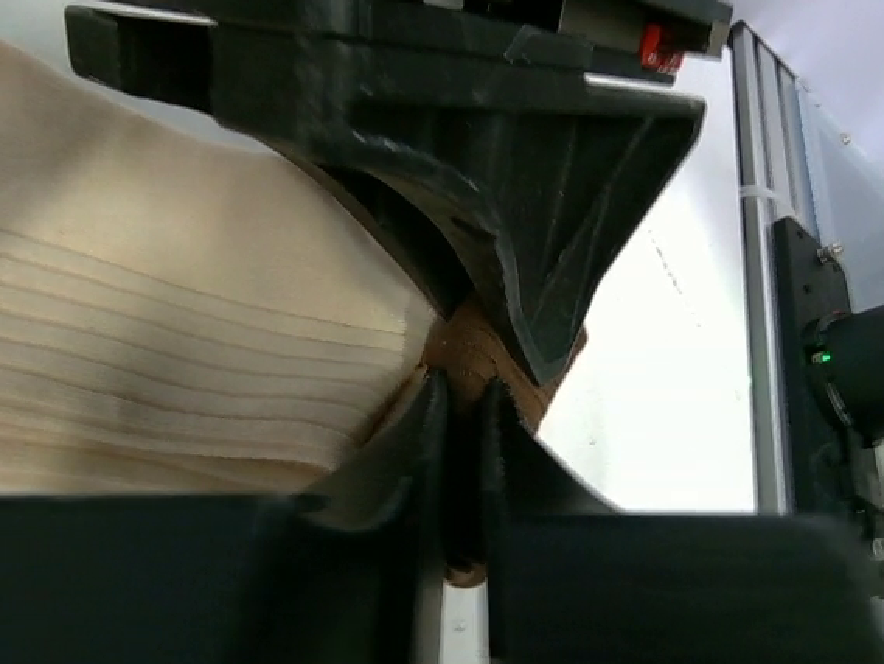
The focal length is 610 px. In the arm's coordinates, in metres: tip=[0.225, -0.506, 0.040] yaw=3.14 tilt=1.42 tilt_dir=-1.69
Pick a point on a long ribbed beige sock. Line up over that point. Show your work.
Long ribbed beige sock: at (208, 330)
Where the gripper would land: (470, 390)
Error right in the image ~ -0.058 m
Error up in the image ~ 0.008 m
Image right, in the arm's axes = (cos(yaw), sin(yaw)) = (cos(3.14), sin(3.14)) = (-1.000, 0.002)
Image up, in the arm's axes = (-sin(yaw), cos(yaw)) = (-0.002, -1.000)
Move = error right * image right + error up * image up = -0.058 * (-1.000, 0.002) + 0.008 * (-0.002, -1.000) = (0.058, -0.008) m
New position = tip + move = (0.225, -0.506) + (0.058, -0.008) = (0.283, -0.514) m
Distance to move = sqrt(0.058**2 + (-0.008)**2) = 0.059 m
Lined up to begin with (within 0.02 m)? 0.059 >= 0.02, so no
